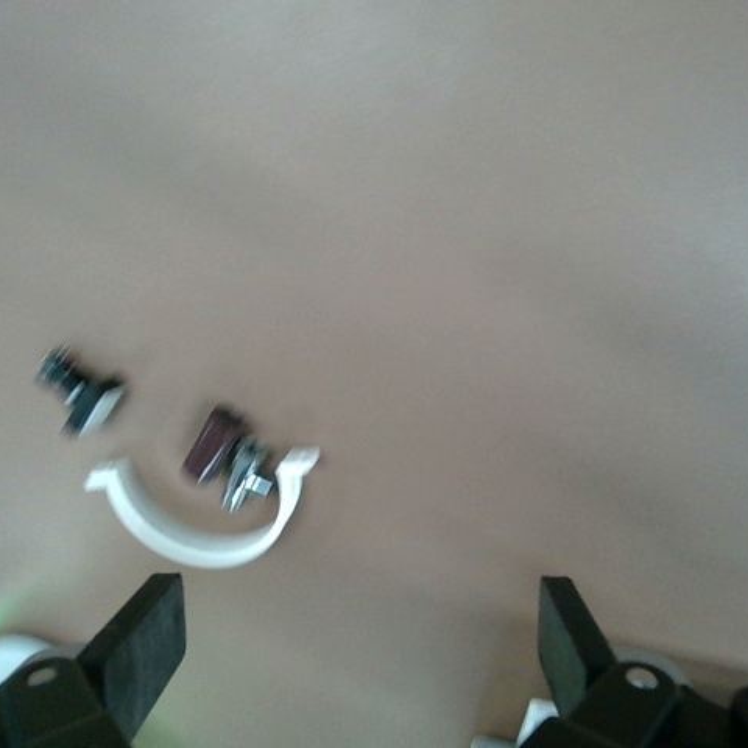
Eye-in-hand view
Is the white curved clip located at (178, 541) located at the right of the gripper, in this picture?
no

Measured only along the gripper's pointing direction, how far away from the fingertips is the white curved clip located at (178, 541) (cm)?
Approximately 34.9 cm.

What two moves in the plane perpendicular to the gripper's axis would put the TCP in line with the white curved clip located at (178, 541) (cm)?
18.2 cm to the left; 10.8 cm down.

